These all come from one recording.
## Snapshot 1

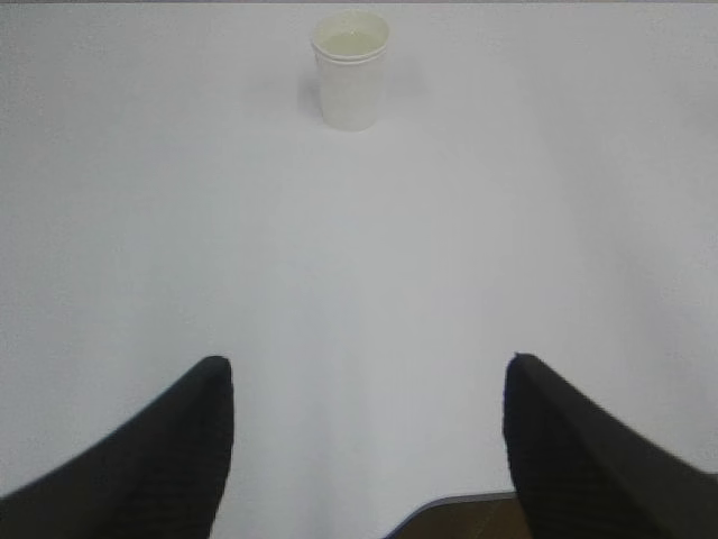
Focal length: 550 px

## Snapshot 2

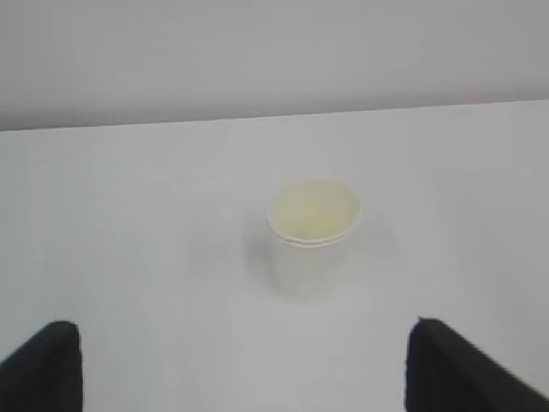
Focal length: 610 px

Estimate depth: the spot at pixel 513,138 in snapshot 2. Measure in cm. 66.6
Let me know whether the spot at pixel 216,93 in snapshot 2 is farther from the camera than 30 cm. Yes
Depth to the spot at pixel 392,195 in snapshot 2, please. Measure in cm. 59.9
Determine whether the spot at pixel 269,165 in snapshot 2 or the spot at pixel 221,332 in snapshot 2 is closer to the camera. spot at pixel 221,332 in snapshot 2
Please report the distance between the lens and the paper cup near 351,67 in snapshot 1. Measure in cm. 46.7
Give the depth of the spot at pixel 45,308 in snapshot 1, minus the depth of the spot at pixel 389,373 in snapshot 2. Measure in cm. -6.0
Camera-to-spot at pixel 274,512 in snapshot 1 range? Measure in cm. 31.8
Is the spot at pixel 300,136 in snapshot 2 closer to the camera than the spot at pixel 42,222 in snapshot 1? No
